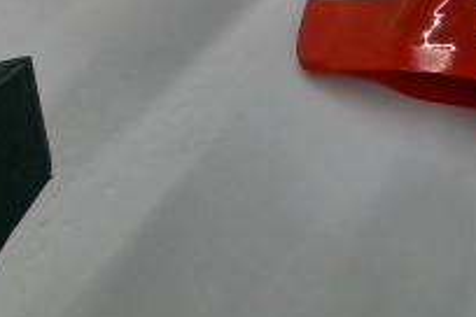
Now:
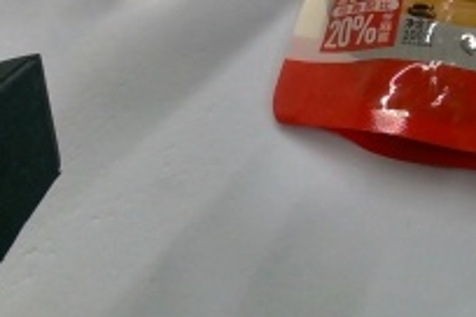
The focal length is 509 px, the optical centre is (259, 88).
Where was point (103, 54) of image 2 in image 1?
[109, 9]
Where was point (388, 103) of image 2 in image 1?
[431, 38]
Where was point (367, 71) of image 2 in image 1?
[404, 2]
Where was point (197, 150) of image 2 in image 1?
[214, 106]
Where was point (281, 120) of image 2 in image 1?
[306, 66]
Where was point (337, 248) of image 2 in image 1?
[377, 207]
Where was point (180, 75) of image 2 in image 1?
[193, 25]
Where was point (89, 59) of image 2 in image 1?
[94, 15]
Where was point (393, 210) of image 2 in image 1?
[440, 162]
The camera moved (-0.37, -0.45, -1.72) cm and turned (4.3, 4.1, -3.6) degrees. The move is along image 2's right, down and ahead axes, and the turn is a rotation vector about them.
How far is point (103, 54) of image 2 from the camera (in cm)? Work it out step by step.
Same point in image 1: (109, 9)
Lens distortion: small
Without the rotation = (109, 9) rotated by (-4.3, -4.1, 3.6) degrees = (74, 36)
Shift in x = 74 - 103 = -29 px
Pixels from centre = 74 - 259 = -185 px
Depth = (focal length · move right - pixels from centre · move ahead) / shift = (509 · (-0.37) - (-185) · (-1.72)) / (-29) = (-188.33 - 318.2) / (-29) = -506.53 / (-29) = 17.5 cm
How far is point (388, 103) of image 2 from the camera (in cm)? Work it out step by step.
Same point in image 1: (431, 38)
Lens distortion: small
Without the rotation = (431, 38) rotated by (-4.3, -4.1, 3.6) degrees = (392, 86)
Shift in y = 86 - 103 = -17 px
Pixels from centre = 86 - 88 = -2 px
Depth = (focal length · move down - pixels from centre · move ahead) / shift = (509 · (-0.45) - (-2) · (-1.72)) / (-17) = (-229.05 - 3.44) / (-17) = -232.49 / (-17) = 13.7 cm
